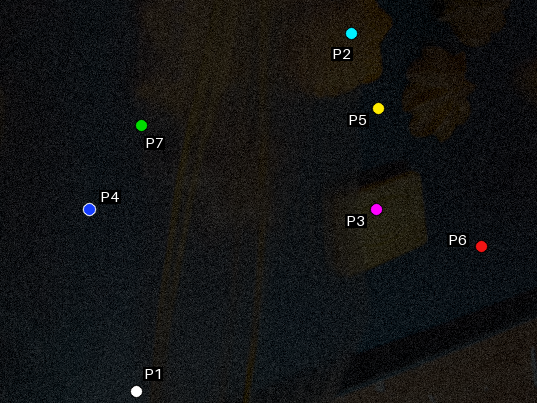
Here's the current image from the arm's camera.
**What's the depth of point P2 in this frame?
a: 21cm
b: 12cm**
a

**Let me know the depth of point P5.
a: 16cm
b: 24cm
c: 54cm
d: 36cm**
b

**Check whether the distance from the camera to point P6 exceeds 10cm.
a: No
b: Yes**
b

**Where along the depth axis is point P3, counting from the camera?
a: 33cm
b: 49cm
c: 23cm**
c

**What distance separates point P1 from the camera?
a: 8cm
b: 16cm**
b

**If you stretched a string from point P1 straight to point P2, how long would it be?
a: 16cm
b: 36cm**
a

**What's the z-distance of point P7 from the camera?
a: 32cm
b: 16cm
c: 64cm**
b

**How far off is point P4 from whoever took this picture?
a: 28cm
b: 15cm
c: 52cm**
b

